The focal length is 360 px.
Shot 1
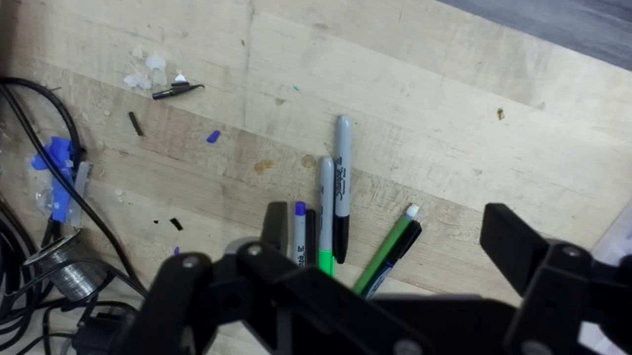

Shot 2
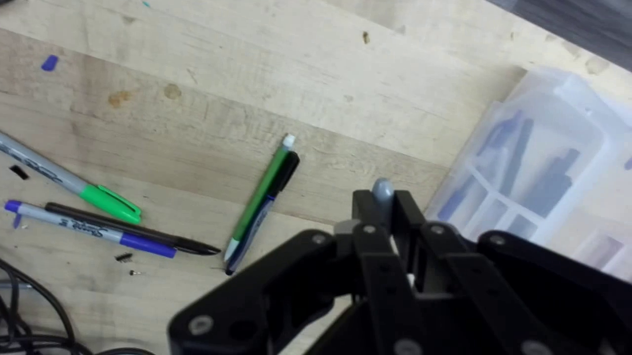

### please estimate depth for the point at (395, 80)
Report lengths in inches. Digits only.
11.8

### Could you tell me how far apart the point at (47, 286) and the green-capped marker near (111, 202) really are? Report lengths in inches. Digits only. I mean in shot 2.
4.9

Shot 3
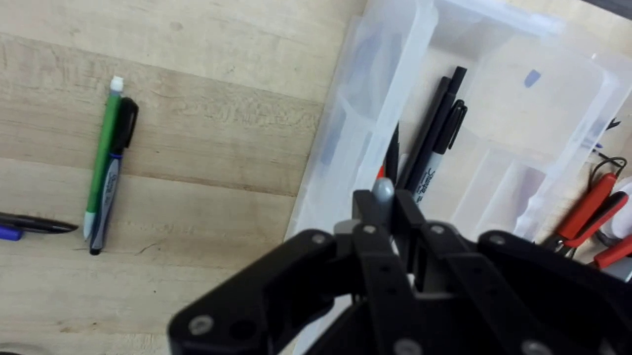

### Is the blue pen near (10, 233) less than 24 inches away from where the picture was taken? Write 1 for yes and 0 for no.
1

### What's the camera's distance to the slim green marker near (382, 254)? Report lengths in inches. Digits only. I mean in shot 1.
12.9

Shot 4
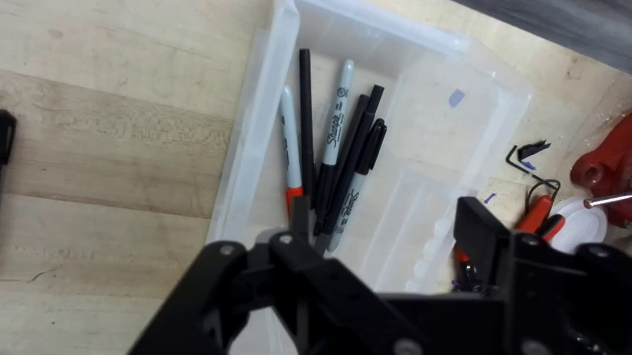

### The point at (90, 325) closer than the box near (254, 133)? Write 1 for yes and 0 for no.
0

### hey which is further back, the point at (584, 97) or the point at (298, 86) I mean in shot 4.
point at (584, 97)

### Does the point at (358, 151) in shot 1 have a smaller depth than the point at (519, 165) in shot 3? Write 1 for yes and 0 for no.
1

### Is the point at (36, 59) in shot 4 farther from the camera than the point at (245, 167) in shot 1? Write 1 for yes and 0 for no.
0

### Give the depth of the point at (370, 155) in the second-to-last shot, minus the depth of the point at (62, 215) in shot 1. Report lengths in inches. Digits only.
-4.6

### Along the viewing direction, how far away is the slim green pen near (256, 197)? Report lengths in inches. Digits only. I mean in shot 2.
12.8

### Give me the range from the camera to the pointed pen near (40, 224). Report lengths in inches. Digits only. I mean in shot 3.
11.8

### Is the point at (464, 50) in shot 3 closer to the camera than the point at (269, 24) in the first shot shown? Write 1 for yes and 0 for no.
0

